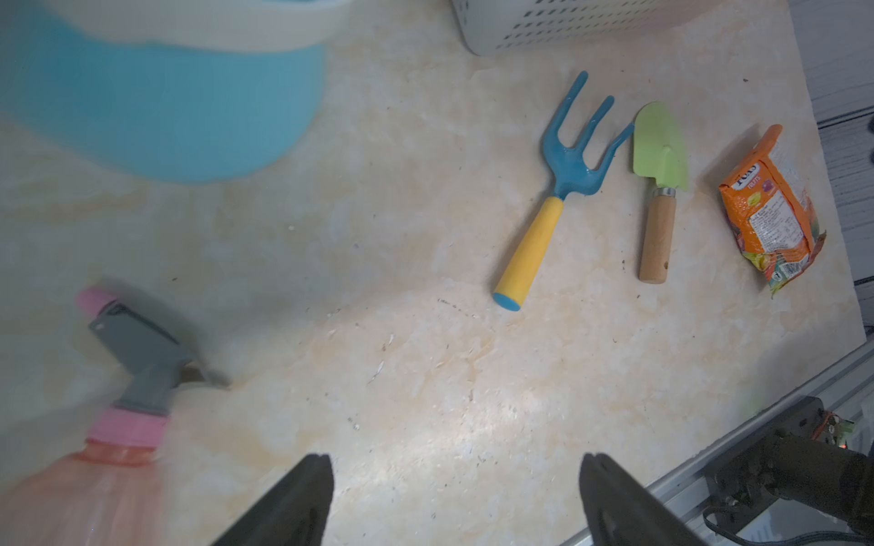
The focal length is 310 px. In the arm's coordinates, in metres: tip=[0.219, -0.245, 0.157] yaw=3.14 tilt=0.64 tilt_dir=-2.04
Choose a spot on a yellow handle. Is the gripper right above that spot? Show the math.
Yellow handle: at (511, 292)
Going straight down, the gripper lands at: (385, 374)
Gap right in the picture ≈ 0.093 m
Gap up in the picture ≈ 0.057 m
Picture right, in the arm's axes = (cos(yaw), sin(yaw)) = (cos(3.14), sin(3.14)) = (-1.000, 0.002)
Picture up, in the arm's axes = (-sin(yaw), cos(yaw)) = (-0.002, -1.000)
Move = gap right × picture right + gap up × picture up = 0.093 × (-1.000, 0.002) + 0.057 × (-0.002, -1.000) = (-0.093, -0.057) m
Target = tip + move = (0.219, -0.245) + (-0.093, -0.057) = (0.126, -0.302) m
Length of the move = √((-0.093)² + (-0.057)²) = 0.109 m
Lined up (within 0.02 m)? 0.109 ≥ 0.02, so no
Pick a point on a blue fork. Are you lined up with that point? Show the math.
Blue fork: at (578, 179)
Going straight down, the gripper lands at: (385, 374)
Gap right in the picture ≈ 0.171 m
Gap up in the picture ≈ 0.157 m
Picture right, in the arm's axes = (cos(yaw), sin(yaw)) = (cos(3.14), sin(3.14)) = (-1.000, 0.002)
Picture up, in the arm's axes = (-sin(yaw), cos(yaw)) = (-0.002, -1.000)
Move = gap right × picture right + gap up × picture up = 0.171 × (-1.000, 0.002) + 0.157 × (-0.002, -1.000) = (-0.171, -0.157) m
Target = tip + move = (0.219, -0.245) + (-0.171, -0.157) = (0.048, -0.402) m
Length of the move = √((-0.171)² + (-0.157)²) = 0.232 m
Lined up (within 0.02 m)? 0.232 ≥ 0.02, so no
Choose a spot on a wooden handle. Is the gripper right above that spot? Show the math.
Wooden handle: at (663, 205)
Going straight down, the gripper lands at: (385, 374)
Gap right in the picture ≈ 0.258 m
Gap up in the picture ≈ 0.138 m
Picture right, in the arm's axes = (cos(yaw), sin(yaw)) = (cos(3.14), sin(3.14)) = (-1.000, 0.002)
Picture up, in the arm's axes = (-sin(yaw), cos(yaw)) = (-0.002, -1.000)
Move = gap right × picture right + gap up × picture up = 0.258 × (-1.000, 0.002) + 0.138 × (-0.002, -1.000) = (-0.258, -0.137) m
Target = tip + move = (0.219, -0.245) + (-0.258, -0.137) = (-0.039, -0.382) m
Length of the move = √((-0.258)² + (-0.137)²) = 0.292 m
Lined up (within 0.02 m)? 0.292 ≥ 0.02, so no
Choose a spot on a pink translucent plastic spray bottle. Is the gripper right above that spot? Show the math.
Pink translucent plastic spray bottle: at (92, 501)
Going straight down, the gripper lands at: (385, 374)
Gap right in the picture ≈ -0.146 m
Gap up in the picture ≈ -0.042 m
Picture right, in the arm's axes = (cos(yaw), sin(yaw)) = (cos(3.14), sin(3.14)) = (-1.000, 0.002)
Picture up, in the arm's axes = (-sin(yaw), cos(yaw)) = (-0.002, -1.000)
Move = gap right × picture right + gap up × picture up = -0.146 × (-1.000, 0.002) + (-0.042) × (-0.002, -1.000) = (0.146, 0.042) m
Target = tip + move = (0.219, -0.245) + (0.146, 0.042) = (0.365, -0.203) m
Length of the move = √(0.146² + 0.042²) = 0.152 m
Lined up (within 0.02 m)? 0.152 ≥ 0.02, so no
